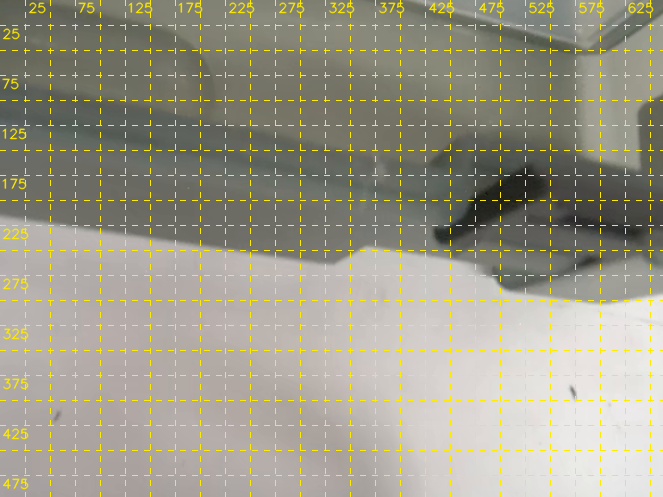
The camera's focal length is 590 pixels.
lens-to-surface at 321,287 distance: 123 mm
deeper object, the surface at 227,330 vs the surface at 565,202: The surface at 227,330
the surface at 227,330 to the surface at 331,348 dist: 22 mm
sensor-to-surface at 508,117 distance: 148 mm
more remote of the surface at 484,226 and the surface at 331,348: The surface at 331,348
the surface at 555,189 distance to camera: 76 mm
